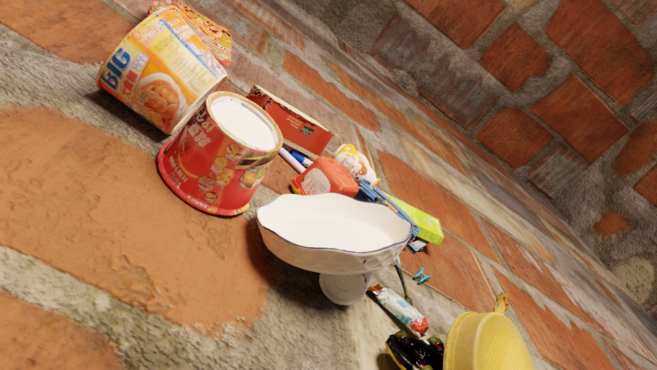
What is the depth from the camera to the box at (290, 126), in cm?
88.4
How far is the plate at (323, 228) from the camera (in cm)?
62.2
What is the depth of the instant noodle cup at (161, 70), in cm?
64.5
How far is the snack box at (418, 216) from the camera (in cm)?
97.0
